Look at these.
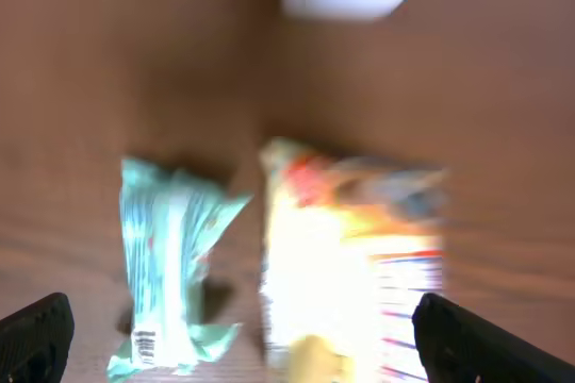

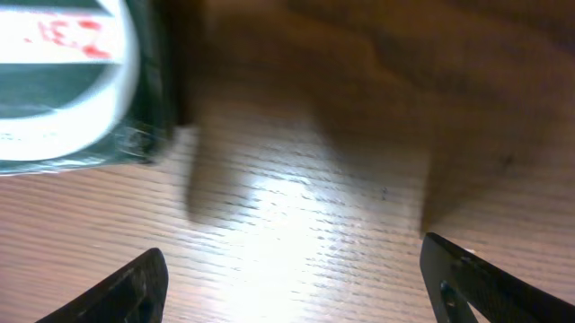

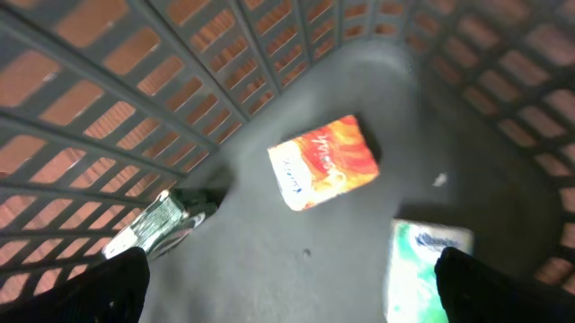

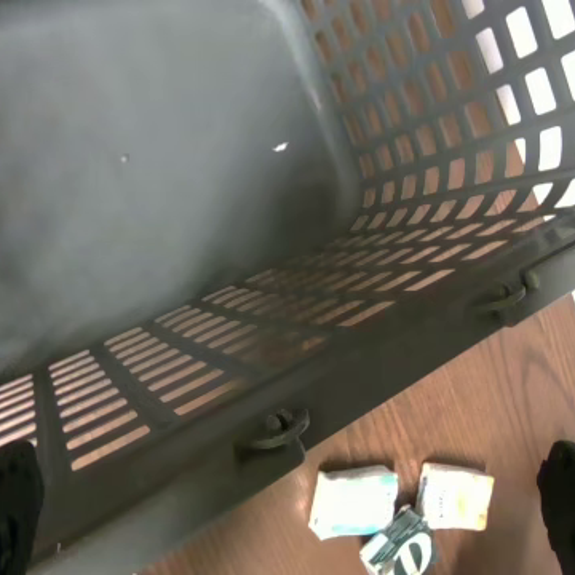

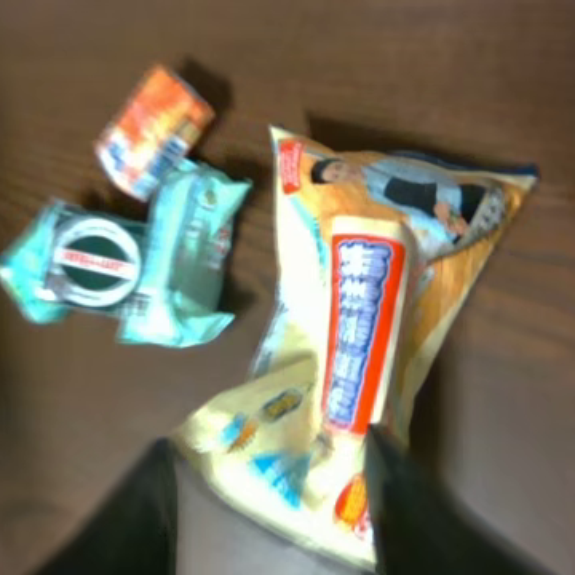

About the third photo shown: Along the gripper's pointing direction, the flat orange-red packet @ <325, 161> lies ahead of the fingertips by 13 centimetres.
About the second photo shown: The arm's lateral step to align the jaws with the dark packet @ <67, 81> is 5 centimetres left.
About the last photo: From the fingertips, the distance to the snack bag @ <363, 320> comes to 13 centimetres.
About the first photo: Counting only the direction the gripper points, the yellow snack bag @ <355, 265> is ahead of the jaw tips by 8 centimetres.
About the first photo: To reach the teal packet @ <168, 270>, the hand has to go left.
